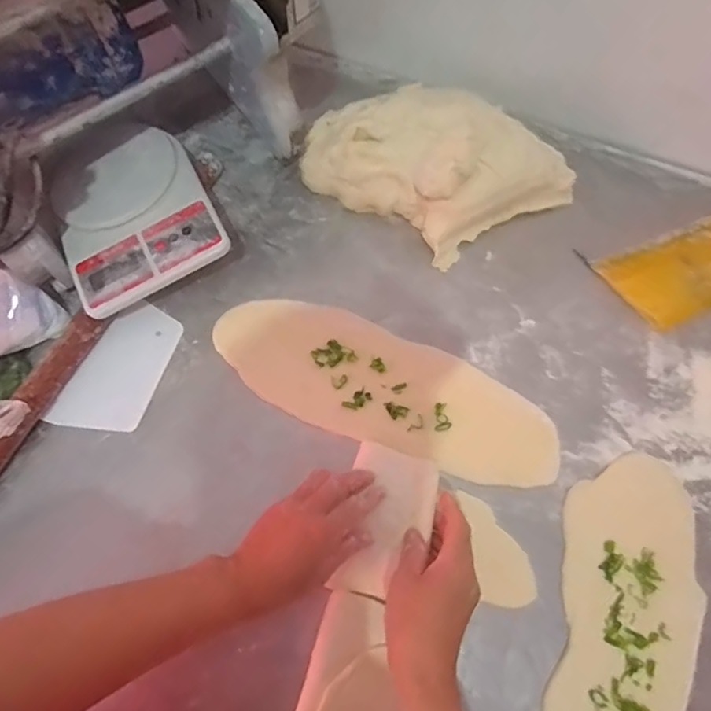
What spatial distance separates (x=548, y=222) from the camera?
59.6 centimetres

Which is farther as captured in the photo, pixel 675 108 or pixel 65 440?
pixel 675 108

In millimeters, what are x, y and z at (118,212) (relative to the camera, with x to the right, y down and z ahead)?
(-243, -146, 534)

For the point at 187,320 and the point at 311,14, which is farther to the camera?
the point at 187,320

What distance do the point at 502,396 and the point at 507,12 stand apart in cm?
44.9

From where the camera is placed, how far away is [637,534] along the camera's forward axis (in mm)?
491

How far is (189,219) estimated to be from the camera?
0.52m

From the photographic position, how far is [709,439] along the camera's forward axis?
529 millimetres

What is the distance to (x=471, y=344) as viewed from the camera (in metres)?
0.56

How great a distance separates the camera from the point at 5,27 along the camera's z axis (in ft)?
1.14

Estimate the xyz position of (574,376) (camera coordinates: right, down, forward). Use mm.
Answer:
(229, 22, 546)

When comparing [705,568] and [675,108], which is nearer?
[705,568]

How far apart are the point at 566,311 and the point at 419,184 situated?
0.21 m

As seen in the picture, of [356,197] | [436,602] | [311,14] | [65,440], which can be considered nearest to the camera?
[436,602]

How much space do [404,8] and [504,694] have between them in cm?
74.2

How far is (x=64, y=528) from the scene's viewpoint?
0.49 meters

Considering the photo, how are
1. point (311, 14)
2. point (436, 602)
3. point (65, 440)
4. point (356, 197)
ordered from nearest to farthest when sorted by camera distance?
point (436, 602) → point (311, 14) → point (65, 440) → point (356, 197)

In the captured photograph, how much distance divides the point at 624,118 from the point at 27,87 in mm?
642

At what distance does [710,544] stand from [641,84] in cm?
50.9

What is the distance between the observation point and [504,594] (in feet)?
1.56

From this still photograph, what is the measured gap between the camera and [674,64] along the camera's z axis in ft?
1.97

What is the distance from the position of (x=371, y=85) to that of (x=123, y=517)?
575 millimetres

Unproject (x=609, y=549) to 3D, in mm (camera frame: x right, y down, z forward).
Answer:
(238, 181, 487)
